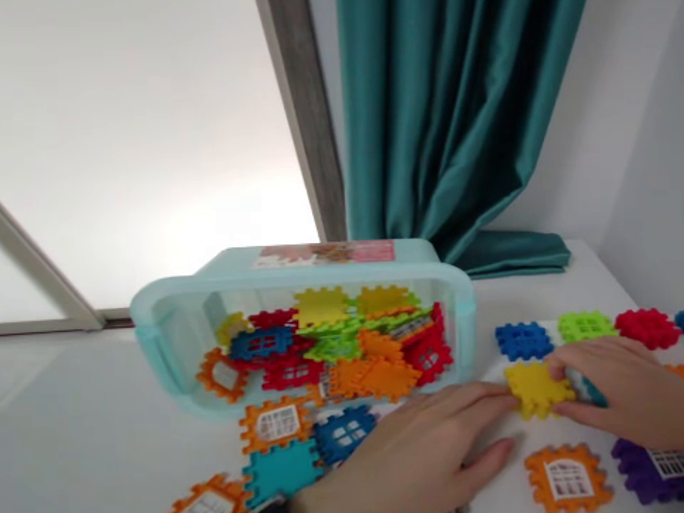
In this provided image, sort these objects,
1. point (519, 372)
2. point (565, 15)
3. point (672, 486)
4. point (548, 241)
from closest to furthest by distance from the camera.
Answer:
point (672, 486)
point (519, 372)
point (565, 15)
point (548, 241)

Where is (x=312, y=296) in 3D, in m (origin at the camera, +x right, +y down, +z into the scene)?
(-0.024, 0.053, 0.466)

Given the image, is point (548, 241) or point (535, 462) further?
point (548, 241)

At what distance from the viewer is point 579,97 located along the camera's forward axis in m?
0.872

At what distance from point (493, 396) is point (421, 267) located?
144 mm

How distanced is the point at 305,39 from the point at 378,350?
73.4 cm

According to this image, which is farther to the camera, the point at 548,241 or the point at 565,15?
the point at 548,241

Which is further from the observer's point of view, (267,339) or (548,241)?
(548,241)

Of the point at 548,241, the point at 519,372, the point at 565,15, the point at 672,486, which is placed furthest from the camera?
the point at 548,241

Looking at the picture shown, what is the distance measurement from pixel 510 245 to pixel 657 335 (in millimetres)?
639

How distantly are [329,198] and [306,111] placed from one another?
0.811 feet

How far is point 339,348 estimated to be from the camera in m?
0.479

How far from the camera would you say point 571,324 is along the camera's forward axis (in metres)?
0.421

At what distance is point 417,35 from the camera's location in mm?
636

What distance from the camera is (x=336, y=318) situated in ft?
1.473

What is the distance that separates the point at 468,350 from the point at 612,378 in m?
0.114

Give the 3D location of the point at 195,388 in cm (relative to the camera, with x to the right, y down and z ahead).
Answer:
(-11.0, 14.1, 40.6)

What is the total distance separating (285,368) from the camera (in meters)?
0.447

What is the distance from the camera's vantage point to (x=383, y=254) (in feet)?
1.272

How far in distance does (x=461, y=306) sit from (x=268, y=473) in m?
0.218

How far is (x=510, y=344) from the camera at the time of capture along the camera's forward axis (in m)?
0.428

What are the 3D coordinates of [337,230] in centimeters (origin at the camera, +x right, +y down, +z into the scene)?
(-0.1, -8.2, 108.8)

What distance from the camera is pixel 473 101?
29.50 inches
